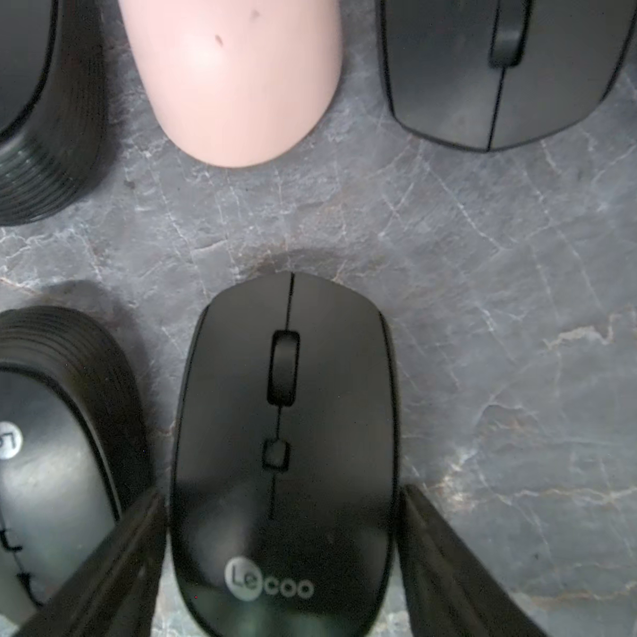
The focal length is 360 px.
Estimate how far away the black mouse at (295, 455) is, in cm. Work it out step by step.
Actual size ≈ 5.1 cm
Opposite edges: (175, 451), (397, 459)
Size in pixels = sqrt((397 - 175)^2 + (459 - 451)^2) = 222 px
Distance = focal length * actual size / size in pixels = 360 * 5.1 / 222 = 8.3 cm
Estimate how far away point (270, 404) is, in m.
0.084
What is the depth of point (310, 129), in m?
0.107
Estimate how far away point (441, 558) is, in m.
0.069
